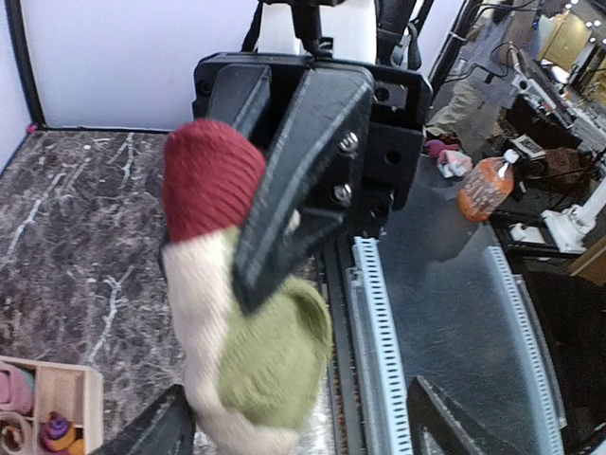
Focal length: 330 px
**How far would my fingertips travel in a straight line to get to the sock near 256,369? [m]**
~0.026 metres.

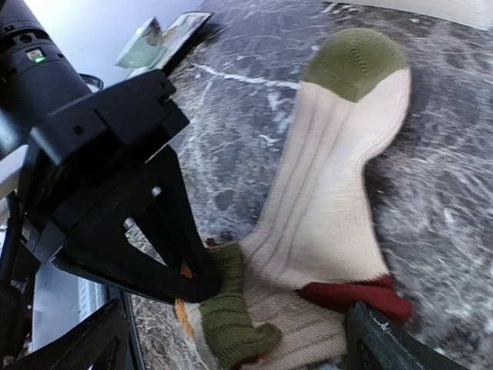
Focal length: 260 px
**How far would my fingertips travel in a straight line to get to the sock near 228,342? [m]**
~0.022 metres.

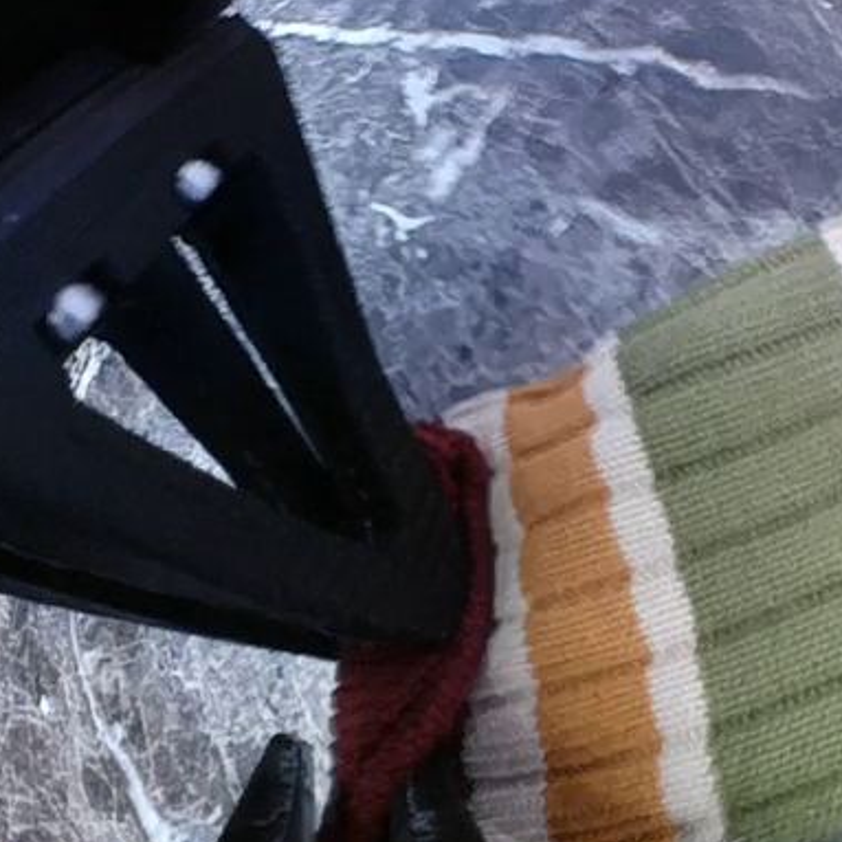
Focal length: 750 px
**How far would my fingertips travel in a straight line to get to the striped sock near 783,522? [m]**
~0.063 metres.

